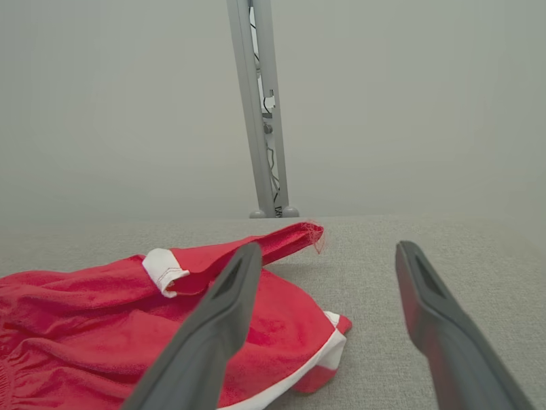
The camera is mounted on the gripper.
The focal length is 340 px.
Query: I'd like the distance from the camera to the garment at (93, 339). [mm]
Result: Around 264 millimeters
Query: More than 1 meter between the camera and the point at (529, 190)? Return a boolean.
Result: False
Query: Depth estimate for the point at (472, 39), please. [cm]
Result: Around 58 centimeters
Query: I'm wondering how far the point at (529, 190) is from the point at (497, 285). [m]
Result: Around 0.53 meters
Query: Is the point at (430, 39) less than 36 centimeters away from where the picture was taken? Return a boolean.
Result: False
